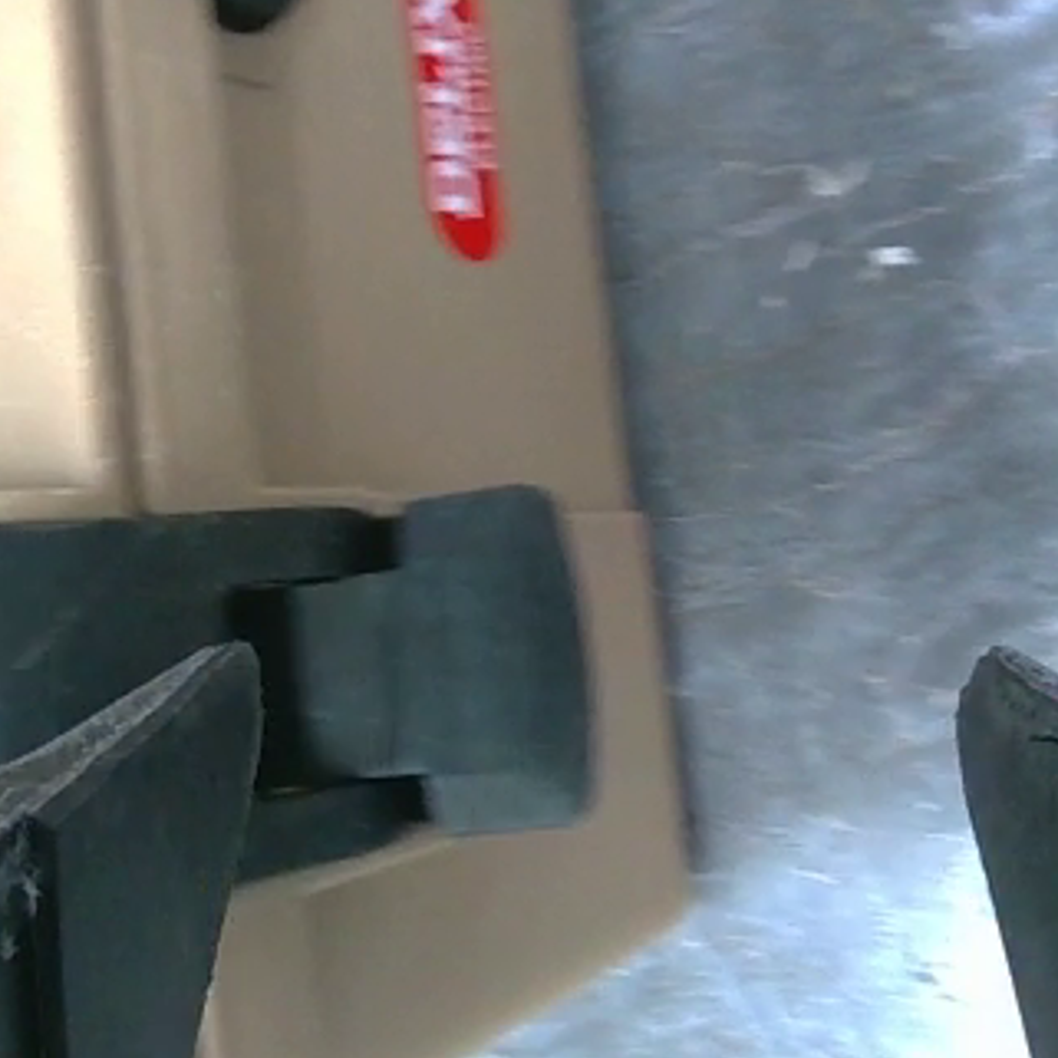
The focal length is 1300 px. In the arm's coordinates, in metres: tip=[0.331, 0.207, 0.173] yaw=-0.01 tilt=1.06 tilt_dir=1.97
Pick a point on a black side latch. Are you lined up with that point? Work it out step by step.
Black side latch: at (413, 657)
Going straight down, the gripper lands at: (1039, 633)
Offset right in the picture ≈ -0.040 m
Offset up in the picture ≈ 0.002 m
Picture right, in the arm's axes = (cos(yaw), sin(yaw)) = (cos(-0.01), sin(-0.01)) = (1.000, -0.010)
Picture up, in the arm's axes = (-sin(yaw), cos(yaw)) = (0.010, 1.000)
Move = offset right × picture right + offset up × picture up = -0.040 × (1.000, -0.010) + 0.002 × (0.010, 1.000) = (-0.040, 0.002) m
Target = tip + move = (0.331, 0.207) + (-0.040, 0.002) = (0.291, 0.209) m
Distance to move = √((-0.040)² + 0.002²) = 0.040 m
Lined up (within 0.02 m)? 0.040 ≥ 0.02, so no
